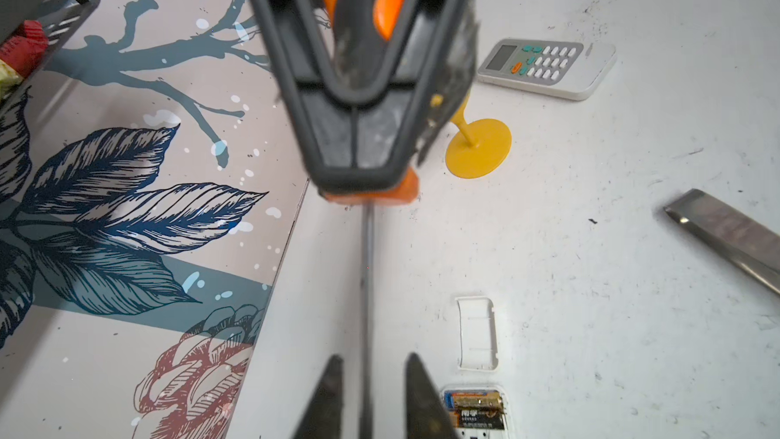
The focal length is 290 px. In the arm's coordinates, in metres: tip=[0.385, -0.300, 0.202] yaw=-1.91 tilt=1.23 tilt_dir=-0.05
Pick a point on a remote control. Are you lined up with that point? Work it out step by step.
Remote control: pixel (560, 69)
Where the gripper would land, going straight down: (535, 406)
Gap right in the image: about 0.119 m
Gap up in the image: about 0.259 m
Image right, in the arm's axes = (cos(yaw), sin(yaw)) = (cos(-1.91), sin(-1.91)) = (-0.333, -0.943)
Image up, in the arm's axes = (-sin(yaw), cos(yaw)) = (0.943, -0.333)
Move = gap right * image right + gap up * image up = 0.119 * (-0.333, -0.943) + 0.259 * (0.943, -0.333) = (0.205, -0.198) m
Goal = tip + move = (0.385, -0.300) + (0.205, -0.198) = (0.590, -0.498) m
Distance to move = sqrt(0.205^2 + (-0.198)^2) = 0.285 m
Lined up (within 0.02 m)? 0.285 >= 0.02, so no
